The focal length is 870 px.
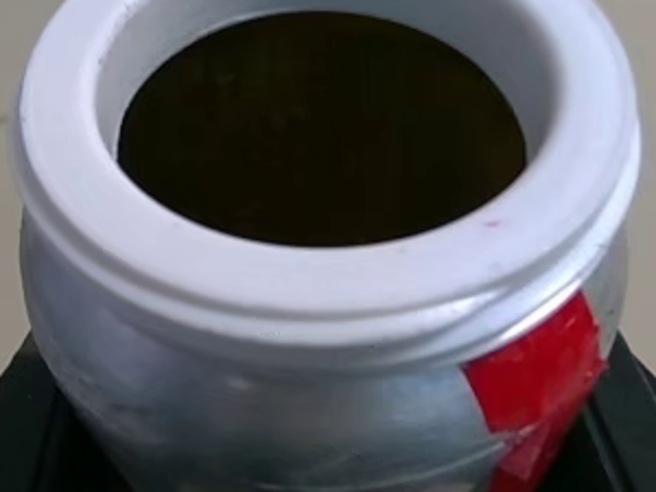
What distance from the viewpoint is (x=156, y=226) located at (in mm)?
64

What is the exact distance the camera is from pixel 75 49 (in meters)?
0.08

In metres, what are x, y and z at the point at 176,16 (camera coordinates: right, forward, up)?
(-0.015, 0.085, 0.023)

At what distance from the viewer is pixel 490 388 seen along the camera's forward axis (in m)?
0.07

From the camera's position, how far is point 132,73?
0.08m

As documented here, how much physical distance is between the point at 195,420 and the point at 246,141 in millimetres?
40

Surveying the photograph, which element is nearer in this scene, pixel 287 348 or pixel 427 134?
pixel 287 348

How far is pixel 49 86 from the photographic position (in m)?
0.07

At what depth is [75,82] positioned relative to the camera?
0.240 feet

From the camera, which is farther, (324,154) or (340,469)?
(324,154)

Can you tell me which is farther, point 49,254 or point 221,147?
point 221,147

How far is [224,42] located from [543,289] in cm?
4.3

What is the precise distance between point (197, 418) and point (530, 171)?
3.2cm

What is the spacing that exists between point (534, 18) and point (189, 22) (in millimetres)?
33

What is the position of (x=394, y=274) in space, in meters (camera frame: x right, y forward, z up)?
(0.005, 0.063, -0.002)

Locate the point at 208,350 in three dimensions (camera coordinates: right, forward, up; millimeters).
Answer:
(-9, 62, -8)

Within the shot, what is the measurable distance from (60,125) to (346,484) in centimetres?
3.7

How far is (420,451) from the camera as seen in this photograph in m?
0.07

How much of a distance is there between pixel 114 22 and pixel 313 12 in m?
0.02

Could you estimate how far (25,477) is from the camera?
0.08m

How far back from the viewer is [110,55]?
77mm
